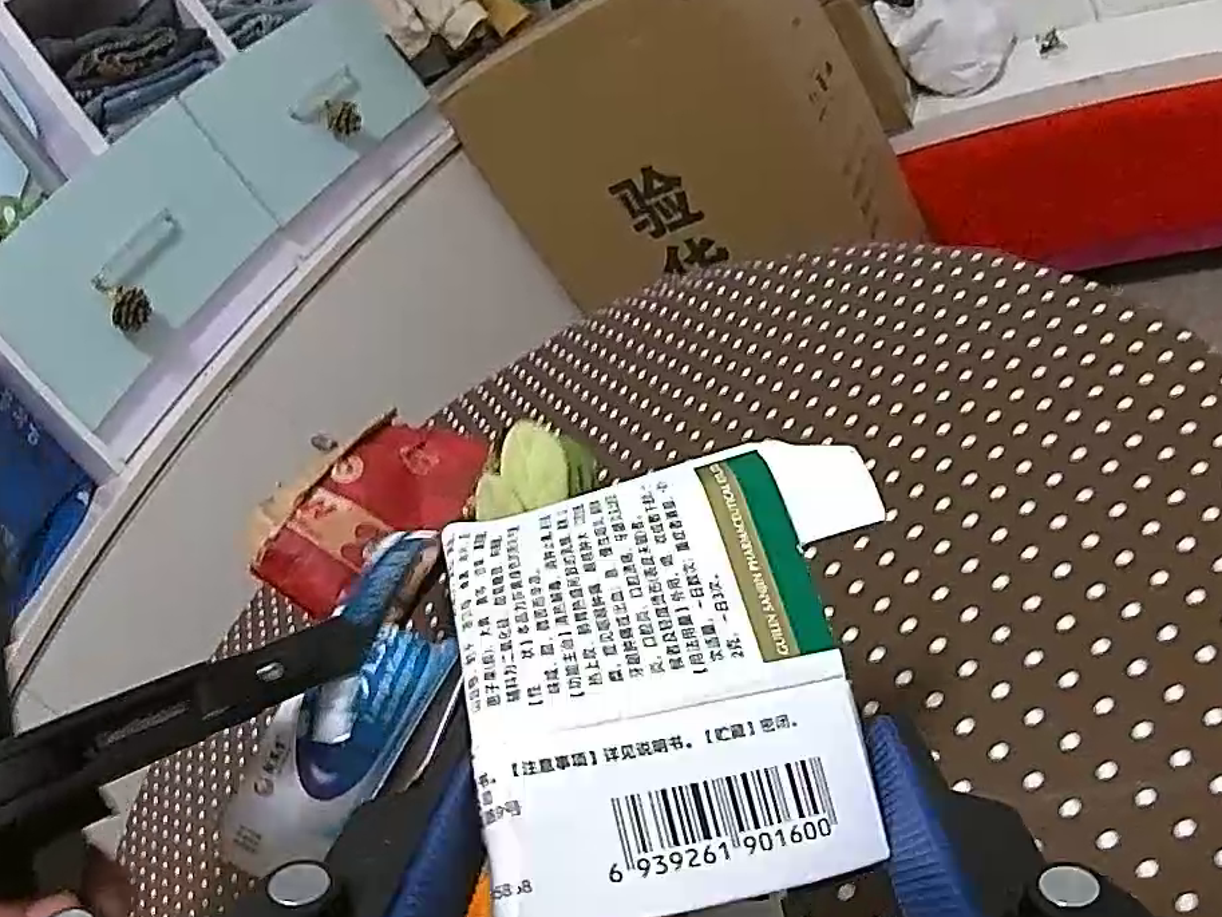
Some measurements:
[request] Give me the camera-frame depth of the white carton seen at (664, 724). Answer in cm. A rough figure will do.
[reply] 11 centimetres.
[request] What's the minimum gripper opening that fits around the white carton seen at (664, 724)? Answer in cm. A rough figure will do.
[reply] 5 centimetres.
